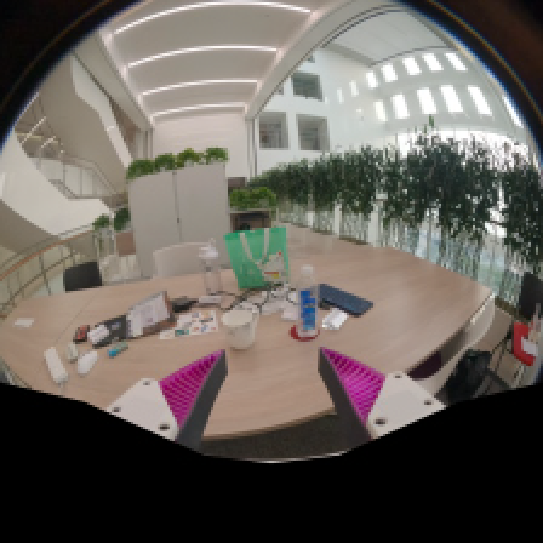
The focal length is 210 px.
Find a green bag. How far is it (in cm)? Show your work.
Position in the image: (258, 258)
Edges: (231, 262), (286, 255)
Apparent size = sqrt((286 - 231)**2 + (262 - 255)**2) = 55 px
Real size ~ 25.1 cm
Distance from the camera = focal length * real size / apparent size = 210 * 25.1 / 55 = 95.8 cm
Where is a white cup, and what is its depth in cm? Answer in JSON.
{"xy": [241, 328], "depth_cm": 53.5}
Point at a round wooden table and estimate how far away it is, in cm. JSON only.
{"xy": [389, 311], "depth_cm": 69.0}
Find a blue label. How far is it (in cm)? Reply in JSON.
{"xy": [306, 311], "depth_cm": 56.4}
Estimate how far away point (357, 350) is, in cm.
52.4
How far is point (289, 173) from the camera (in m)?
4.499
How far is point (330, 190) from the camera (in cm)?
346.5
